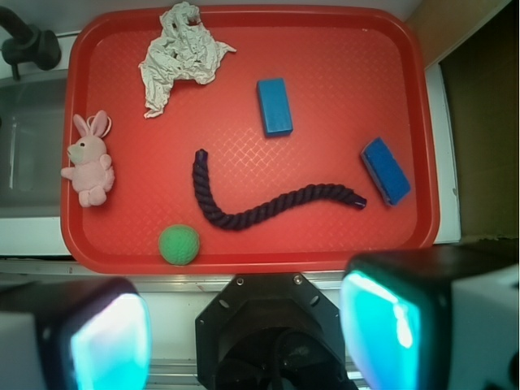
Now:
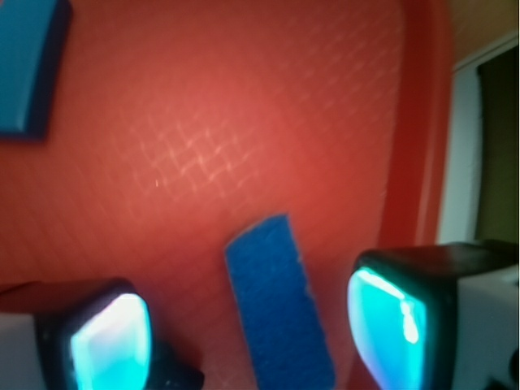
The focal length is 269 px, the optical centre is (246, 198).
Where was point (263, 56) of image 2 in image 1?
[352, 94]
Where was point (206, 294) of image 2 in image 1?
[358, 181]
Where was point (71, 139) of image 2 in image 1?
[299, 141]
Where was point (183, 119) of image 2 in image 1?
[332, 125]
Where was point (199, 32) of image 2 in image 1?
[327, 93]
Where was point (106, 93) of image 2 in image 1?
[305, 123]
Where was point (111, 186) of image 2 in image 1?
[317, 152]
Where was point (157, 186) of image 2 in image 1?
[331, 149]
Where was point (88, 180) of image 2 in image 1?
[309, 153]
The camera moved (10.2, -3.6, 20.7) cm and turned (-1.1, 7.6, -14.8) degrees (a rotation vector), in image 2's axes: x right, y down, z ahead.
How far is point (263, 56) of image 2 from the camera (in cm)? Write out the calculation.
In image 1: (352, 94)
Lens distortion: small
Without the rotation = (352, 94) rotated by (1.1, -7.6, 14.8) degrees = (336, 118)
Shift in x = 336 - 263 = 73 px
Pixels from centre = 336 - 246 = 90 px
Depth = (focal length × move right - pixels from centre × move ahead) / shift = (269 × 10.2 - 90 × 20.7) / 73 = (2743.8 - 1863) / 73 = 880.8 / 73 = 12.1 cm
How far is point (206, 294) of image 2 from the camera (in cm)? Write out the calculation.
In image 1: (358, 181)
Lens distortion: small
Without the rotation = (358, 181) rotated by (1.1, -7.6, 14.8) degrees = (320, 200)
Shift in x = 320 - 206 = 114 px
Pixels from centre = 320 - 246 = 74 px
Depth = (focal length × move right - pixels from centre × move ahead) / shift = (269 × 10.2 - 74 × 20.7) / 114 = (2743.8 - 1531.8) / 114 = 1212 / 114 = 10.6 cm
